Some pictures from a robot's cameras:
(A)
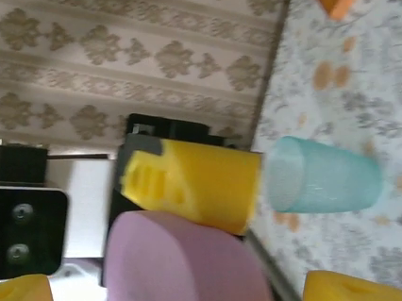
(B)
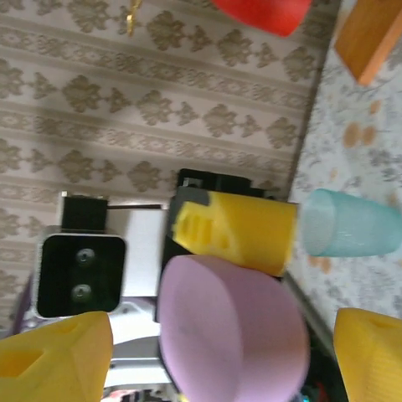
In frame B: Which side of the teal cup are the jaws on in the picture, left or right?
left
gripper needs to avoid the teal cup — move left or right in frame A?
left
